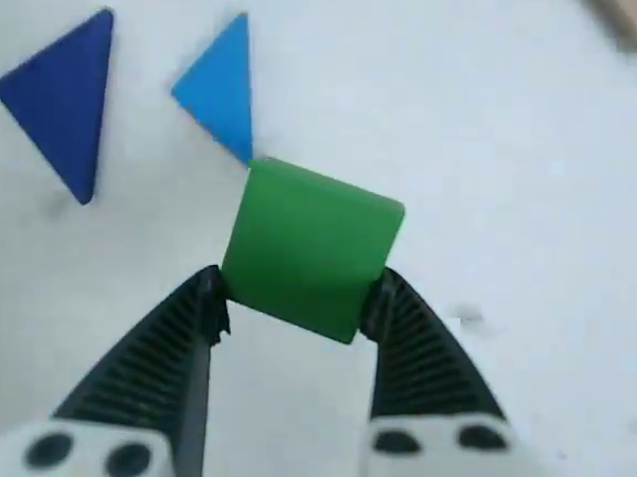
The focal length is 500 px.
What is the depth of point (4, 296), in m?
0.203
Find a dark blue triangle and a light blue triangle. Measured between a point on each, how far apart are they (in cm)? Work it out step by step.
Dark blue triangle: at (61, 93), depth ≈ 16.2 cm
Light blue triangle: at (220, 86), depth ≈ 15.6 cm
Difference across the image ≈ 5.2 cm
Depth difference = 16.2 − 15.6 = 0.6 cm
Distance = √(difference across the image² + depth difference²) = √(5.2² + 0.6²) = 5.2 cm
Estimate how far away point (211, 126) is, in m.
0.162
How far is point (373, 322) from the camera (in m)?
0.115
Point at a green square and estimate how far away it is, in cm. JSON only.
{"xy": [311, 243], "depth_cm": 12.0}
